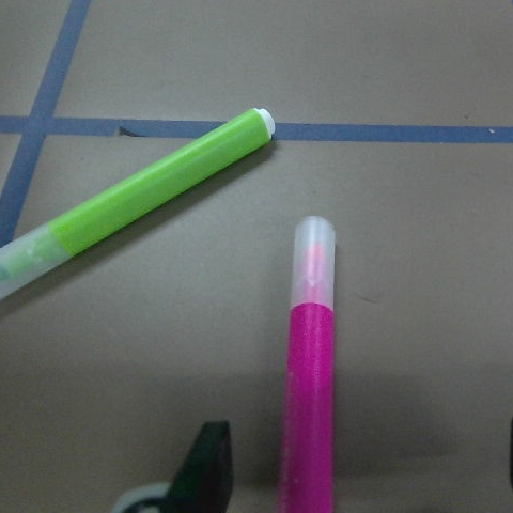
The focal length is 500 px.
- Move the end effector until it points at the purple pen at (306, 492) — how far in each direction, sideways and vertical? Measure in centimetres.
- left: 1.9 cm, then down: 0.9 cm
